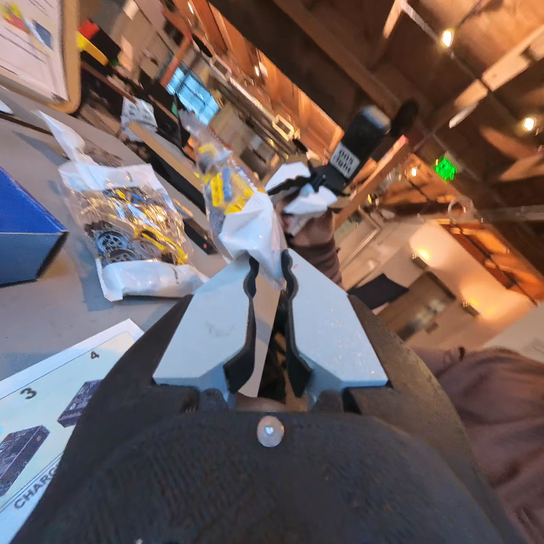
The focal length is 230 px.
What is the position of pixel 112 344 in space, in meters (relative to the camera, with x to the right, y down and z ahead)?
(-0.145, 0.066, 0.207)

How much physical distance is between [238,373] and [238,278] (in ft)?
0.145

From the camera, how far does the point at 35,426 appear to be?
0.134 m

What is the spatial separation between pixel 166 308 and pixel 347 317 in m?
0.271

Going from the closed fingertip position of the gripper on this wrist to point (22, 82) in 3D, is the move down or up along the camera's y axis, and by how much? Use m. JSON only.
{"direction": "up", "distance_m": 0.271}

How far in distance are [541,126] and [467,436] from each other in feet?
13.629

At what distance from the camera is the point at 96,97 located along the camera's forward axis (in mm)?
4163

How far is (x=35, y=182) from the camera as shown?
0.310 meters

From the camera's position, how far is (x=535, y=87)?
7.921 feet

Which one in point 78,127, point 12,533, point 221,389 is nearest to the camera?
point 221,389

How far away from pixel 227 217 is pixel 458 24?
156.53 inches

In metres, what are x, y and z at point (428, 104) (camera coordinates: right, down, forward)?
(2.393, -2.549, 3.483)

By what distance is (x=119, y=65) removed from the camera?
446.3 cm

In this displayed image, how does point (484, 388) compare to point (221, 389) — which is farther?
point (484, 388)

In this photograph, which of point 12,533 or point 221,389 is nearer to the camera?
point 221,389

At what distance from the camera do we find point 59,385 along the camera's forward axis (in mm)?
158

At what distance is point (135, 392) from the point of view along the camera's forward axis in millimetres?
61

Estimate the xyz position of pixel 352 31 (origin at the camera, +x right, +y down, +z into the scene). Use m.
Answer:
(1.185, -3.533, 3.354)

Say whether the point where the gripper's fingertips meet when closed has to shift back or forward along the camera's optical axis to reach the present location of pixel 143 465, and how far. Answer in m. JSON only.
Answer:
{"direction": "back", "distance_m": 0.107}

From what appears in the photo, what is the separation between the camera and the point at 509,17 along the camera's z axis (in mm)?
2125

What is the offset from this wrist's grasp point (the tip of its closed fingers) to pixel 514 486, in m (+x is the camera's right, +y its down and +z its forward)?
(0.242, 0.228, 0.075)

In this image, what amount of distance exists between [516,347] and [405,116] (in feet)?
10.770

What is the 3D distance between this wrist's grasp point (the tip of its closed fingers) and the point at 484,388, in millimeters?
377

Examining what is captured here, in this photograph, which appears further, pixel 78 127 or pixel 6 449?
pixel 78 127

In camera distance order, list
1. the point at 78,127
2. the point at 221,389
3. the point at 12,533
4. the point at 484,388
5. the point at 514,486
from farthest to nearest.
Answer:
1. the point at 78,127
2. the point at 484,388
3. the point at 514,486
4. the point at 12,533
5. the point at 221,389

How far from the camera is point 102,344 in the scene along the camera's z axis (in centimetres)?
20.1

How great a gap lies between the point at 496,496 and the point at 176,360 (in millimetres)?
353
